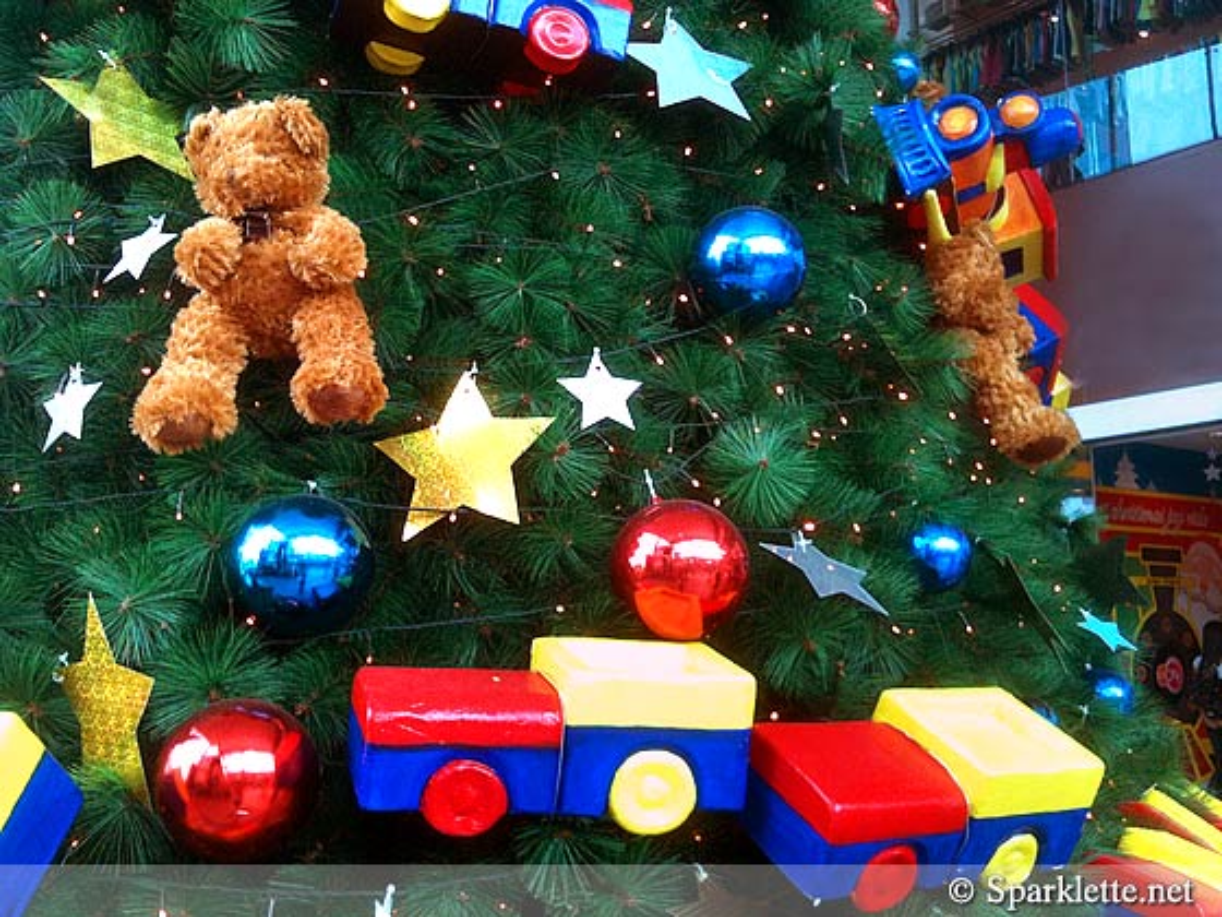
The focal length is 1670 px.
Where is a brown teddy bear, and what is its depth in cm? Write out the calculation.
Location: (262, 282)
Endpoints: (232, 431), (280, 99)
Size in the image = √((280 − 232)² + (431 − 99)²) = 335 px
Real size ≈ 35.5 cm
Depth = focal length × real size / size in the image = 1670 × 35.5 / 335 = 177.0 cm
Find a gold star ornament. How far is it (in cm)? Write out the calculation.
Location: (108, 706)
Endpoints: (90, 597), (140, 798)
Size in the image = √((140 − 90)² + (798 − 597)²) = 207 px
Real size ≈ 21.0 cm
Depth = focal length × real size / size in the image = 1670 × 21.0 / 207 = 169.4 cm
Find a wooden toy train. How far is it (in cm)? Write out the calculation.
Location: (729, 763)
Endpoints: (356, 717), (1089, 802)
Size in the image = √((1089 − 356)² + (802 − 717)²) = 738 px
Real size ≈ 71.7 cm
Depth = focal length × real size / size in the image = 1670 × 71.7 / 738 = 162.2 cm
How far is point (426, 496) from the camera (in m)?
1.858
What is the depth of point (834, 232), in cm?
225.6
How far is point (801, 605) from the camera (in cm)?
191.4
